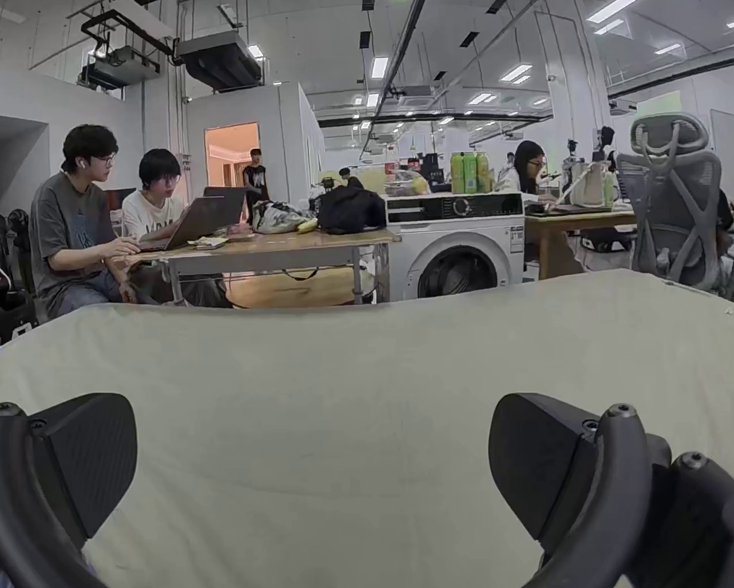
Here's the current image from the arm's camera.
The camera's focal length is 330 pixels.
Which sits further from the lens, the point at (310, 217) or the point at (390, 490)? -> The point at (310, 217), I'd say.
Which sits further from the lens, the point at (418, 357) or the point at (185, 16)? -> The point at (185, 16), I'd say.
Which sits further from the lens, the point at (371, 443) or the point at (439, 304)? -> The point at (439, 304), I'd say.
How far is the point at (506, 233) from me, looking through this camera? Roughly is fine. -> Close to 1.24 m.
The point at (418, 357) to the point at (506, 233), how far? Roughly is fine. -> 0.86 m
